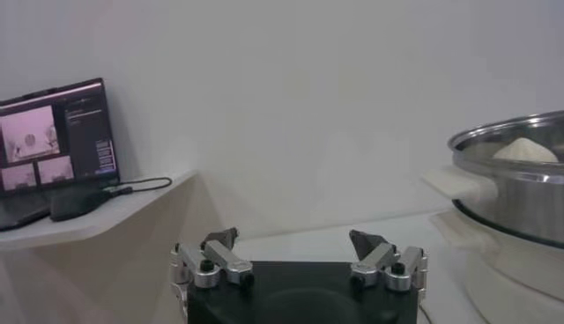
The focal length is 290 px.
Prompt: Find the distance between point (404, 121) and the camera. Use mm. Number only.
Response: 637

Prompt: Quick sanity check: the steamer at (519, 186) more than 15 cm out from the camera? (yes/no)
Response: yes

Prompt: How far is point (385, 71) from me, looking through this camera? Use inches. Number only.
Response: 25

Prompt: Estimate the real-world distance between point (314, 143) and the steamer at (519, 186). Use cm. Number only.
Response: 44

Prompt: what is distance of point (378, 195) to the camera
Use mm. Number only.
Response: 672

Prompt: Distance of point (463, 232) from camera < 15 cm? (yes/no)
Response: no

